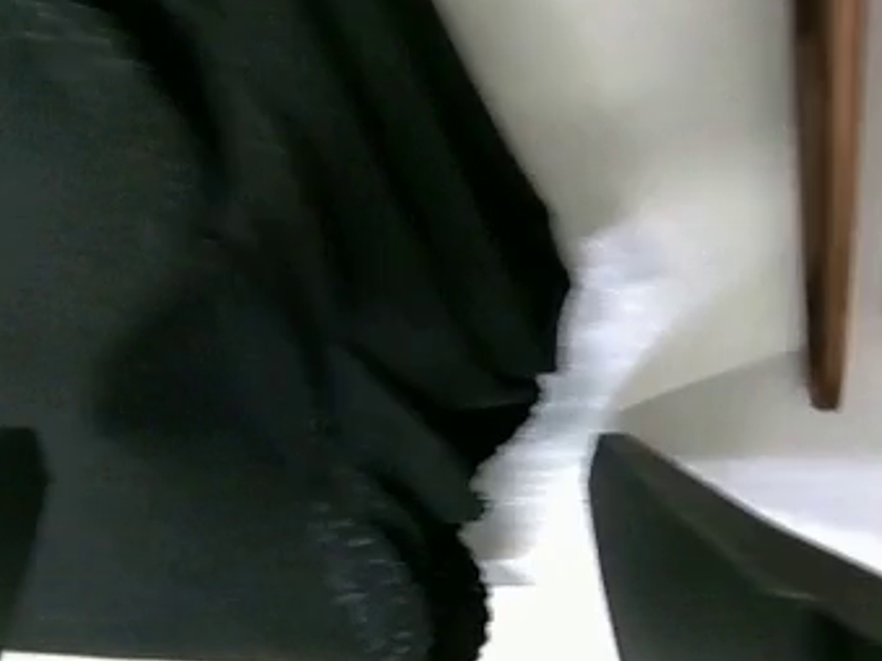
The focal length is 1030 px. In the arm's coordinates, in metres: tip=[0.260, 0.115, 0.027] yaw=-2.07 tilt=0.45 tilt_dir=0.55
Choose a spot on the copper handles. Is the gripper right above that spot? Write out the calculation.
Copper handles: pixel (828, 48)
Going straight down, the gripper lands at: (310, 454)
Gap right in the image: about 0.054 m
Gap up in the image: about 0.065 m
Image right, in the arm's axes = (cos(yaw), sin(yaw)) = (cos(-2.07), sin(-2.07)) = (-0.479, -0.878)
Image up, in the arm's axes = (-sin(yaw), cos(yaw)) = (0.878, -0.479)
Move = gap right * image right + gap up * image up = 0.054 * (-0.479, -0.878) + 0.065 * (0.878, -0.479) = (0.031, -0.079) m
Goal = tip + move = (0.260, 0.115) + (0.031, -0.079) = (0.291, 0.036) m
Distance to move = sqrt(0.031^2 + (-0.079)^2) = 0.085 m
Lined up (within 0.02 m)? 0.085 >= 0.02, so no
